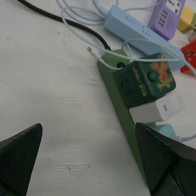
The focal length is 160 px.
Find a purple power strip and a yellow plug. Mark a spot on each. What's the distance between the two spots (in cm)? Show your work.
Purple power strip: pixel (166, 14), depth: about 31.5 cm
Yellow plug: pixel (189, 18), depth: about 33.9 cm
Offset in the image plane: about 6.0 cm
Depth offset = 33.9 - 31.5 = 2.4 cm
Straight-line distance = sqrt(offset in the image plane^2 + depth offset^2) = sqrt(6.0^2 + 2.4^2) = 6.5 cm
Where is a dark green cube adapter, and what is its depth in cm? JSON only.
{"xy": [144, 81], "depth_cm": 19.7}
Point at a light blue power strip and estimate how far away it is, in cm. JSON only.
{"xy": [139, 30], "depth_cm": 27.1}
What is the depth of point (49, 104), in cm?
24.2
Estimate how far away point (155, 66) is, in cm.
20.1
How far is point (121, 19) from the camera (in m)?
0.261
